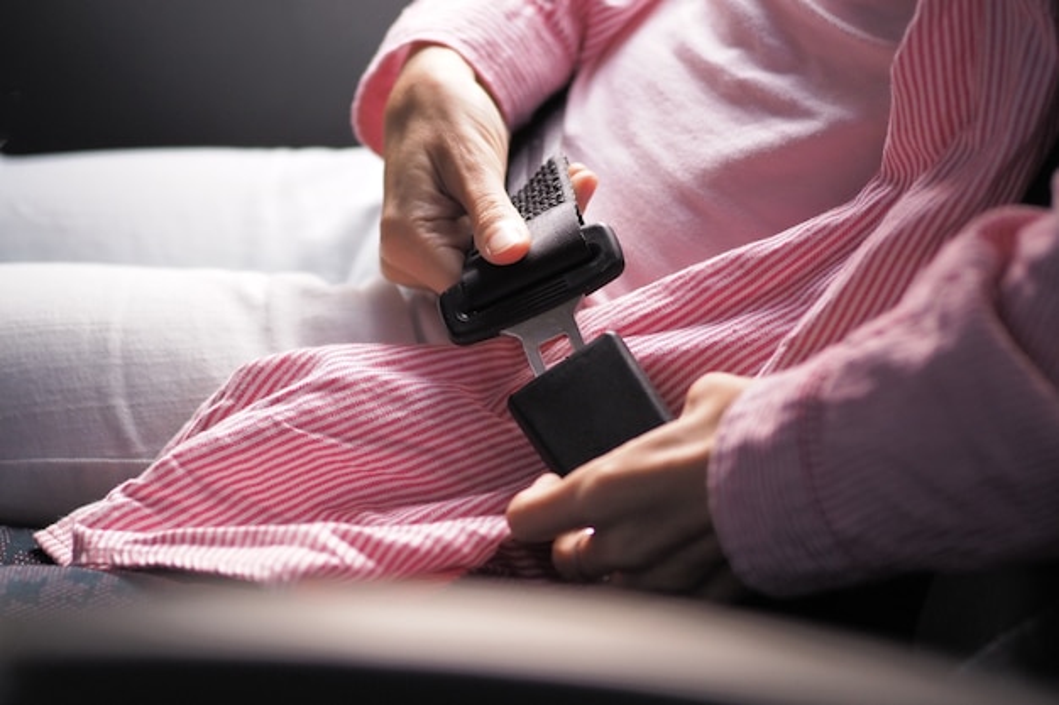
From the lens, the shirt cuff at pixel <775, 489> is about 78.9cm away.
